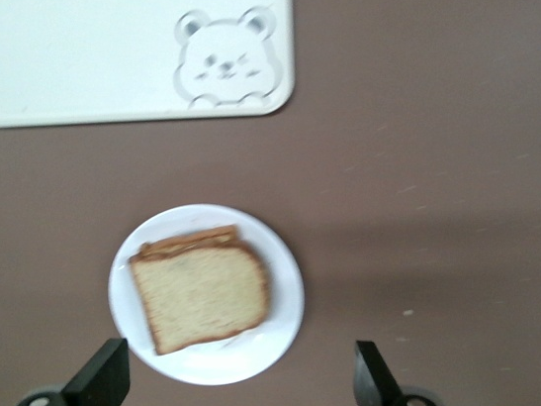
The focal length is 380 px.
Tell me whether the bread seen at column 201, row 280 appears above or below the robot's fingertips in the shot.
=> above
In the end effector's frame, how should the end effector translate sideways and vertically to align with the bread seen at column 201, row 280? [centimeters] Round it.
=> 6cm left / 4cm down
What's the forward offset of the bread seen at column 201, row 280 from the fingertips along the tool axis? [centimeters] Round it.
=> ~25cm
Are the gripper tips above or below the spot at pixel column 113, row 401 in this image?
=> above
